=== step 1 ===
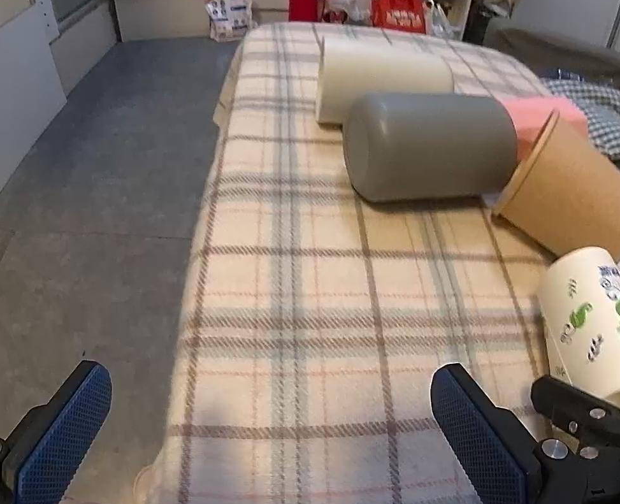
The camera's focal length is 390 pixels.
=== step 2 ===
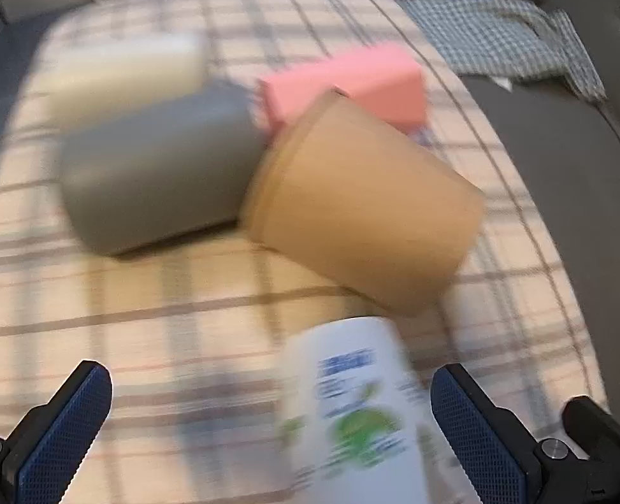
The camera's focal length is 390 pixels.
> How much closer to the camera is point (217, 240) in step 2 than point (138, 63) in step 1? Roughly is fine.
121 centimetres
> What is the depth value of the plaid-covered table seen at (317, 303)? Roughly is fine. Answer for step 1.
21 centimetres
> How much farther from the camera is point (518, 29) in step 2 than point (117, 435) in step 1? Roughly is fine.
12 centimetres
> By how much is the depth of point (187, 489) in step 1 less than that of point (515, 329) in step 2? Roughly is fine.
7 centimetres
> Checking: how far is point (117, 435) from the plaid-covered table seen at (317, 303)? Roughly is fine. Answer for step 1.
60 centimetres
